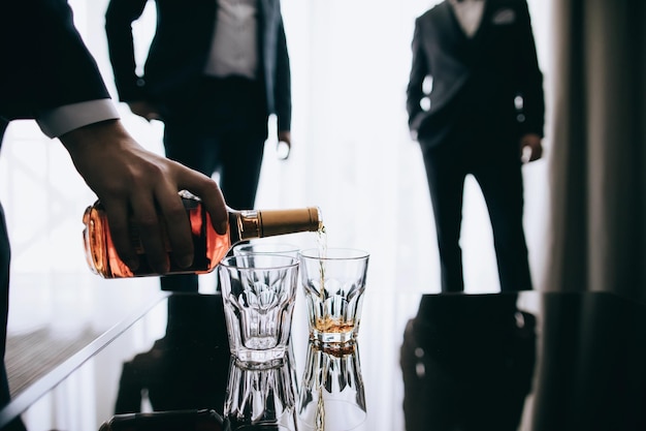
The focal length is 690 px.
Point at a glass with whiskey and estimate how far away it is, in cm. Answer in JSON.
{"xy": [333, 291], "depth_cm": 87.7}
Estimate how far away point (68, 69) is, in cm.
85.5
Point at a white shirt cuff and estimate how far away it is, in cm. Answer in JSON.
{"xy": [75, 116], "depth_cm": 84.3}
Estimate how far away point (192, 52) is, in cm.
186.1
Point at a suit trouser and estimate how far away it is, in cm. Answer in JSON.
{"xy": [219, 142], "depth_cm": 195.9}
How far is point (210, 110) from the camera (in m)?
1.91
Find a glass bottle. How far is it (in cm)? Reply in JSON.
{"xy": [200, 237], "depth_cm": 85.9}
